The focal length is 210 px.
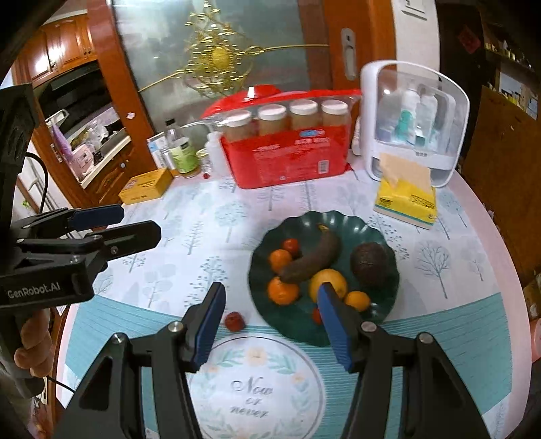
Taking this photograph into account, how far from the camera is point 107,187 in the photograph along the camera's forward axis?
1107 mm

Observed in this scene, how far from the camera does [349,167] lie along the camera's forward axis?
1.622ft

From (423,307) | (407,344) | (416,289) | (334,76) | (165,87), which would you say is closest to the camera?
(407,344)

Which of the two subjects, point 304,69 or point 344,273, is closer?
point 344,273

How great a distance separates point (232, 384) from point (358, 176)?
1.667 ft

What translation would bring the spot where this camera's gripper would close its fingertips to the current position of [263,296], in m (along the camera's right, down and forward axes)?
(-0.013, 0.059, 0.168)

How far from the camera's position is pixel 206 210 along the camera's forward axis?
473mm

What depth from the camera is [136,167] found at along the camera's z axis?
1400 mm

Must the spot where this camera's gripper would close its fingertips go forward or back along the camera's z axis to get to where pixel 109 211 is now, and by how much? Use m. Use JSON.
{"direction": "forward", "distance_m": 0.020}

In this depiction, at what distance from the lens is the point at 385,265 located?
26.1 cm

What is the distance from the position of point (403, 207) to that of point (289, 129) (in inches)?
10.81

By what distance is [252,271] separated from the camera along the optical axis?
321 millimetres

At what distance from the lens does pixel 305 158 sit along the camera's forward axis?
1.406 feet

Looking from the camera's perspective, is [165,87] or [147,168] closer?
[165,87]

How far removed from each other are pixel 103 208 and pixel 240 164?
1.053ft

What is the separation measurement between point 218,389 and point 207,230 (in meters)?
0.31

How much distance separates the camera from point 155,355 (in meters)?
0.05

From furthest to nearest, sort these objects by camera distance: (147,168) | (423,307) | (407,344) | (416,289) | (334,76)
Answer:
(147,168) → (334,76) → (416,289) → (423,307) → (407,344)

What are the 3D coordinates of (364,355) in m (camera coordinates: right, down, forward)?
(0.033, 0.044, 0.059)

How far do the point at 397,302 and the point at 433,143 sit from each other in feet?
1.15

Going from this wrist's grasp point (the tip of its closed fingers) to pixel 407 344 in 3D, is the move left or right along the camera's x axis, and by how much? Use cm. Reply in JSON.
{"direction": "right", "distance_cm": 5.3}

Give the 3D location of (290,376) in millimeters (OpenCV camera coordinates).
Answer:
(26, 195, 231)

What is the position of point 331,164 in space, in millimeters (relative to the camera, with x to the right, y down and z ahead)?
(140, -159, 449)

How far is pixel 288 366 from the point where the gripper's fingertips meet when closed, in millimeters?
186

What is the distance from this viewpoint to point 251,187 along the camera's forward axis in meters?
0.49

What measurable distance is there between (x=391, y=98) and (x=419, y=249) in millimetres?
323

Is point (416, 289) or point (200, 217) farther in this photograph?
point (200, 217)
